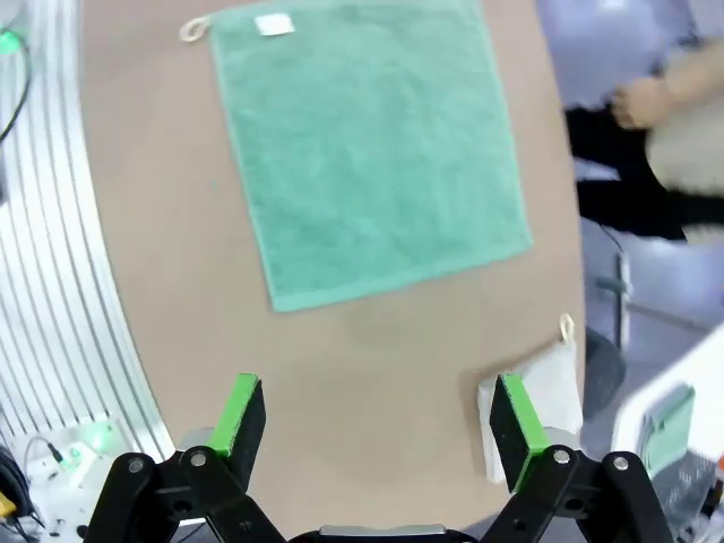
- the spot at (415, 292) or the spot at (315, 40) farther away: The spot at (415, 292).
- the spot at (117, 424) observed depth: 20 inches.
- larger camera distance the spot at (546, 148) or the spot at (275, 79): The spot at (546, 148).
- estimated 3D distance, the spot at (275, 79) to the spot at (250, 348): 11 inches.
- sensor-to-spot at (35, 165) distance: 17 inches.
